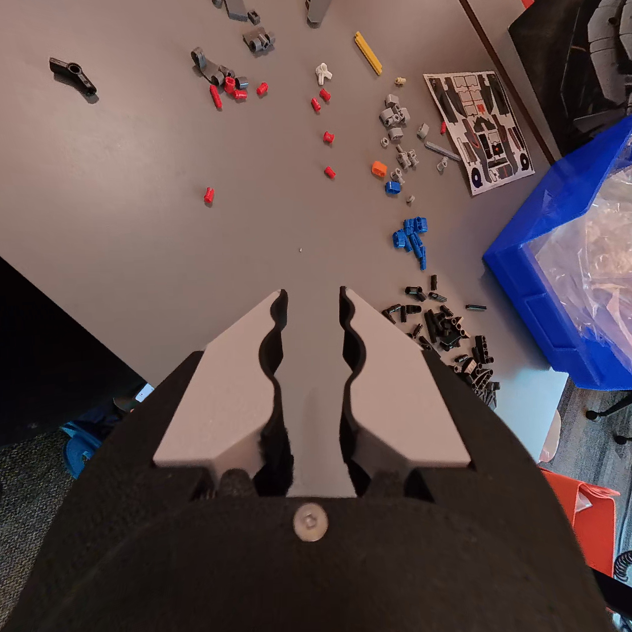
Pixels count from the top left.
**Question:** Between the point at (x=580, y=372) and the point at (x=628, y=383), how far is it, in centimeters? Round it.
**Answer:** Approx. 4 cm.

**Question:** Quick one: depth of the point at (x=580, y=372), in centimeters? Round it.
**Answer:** Approx. 34 cm.

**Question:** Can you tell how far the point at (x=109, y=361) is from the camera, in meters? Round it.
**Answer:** Approx. 0.34 m.

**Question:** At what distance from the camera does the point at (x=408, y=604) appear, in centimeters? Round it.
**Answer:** Approx. 4 cm.

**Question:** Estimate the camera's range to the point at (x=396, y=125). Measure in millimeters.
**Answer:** Approx. 312 mm.

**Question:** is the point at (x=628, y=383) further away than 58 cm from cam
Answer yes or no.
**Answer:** No.

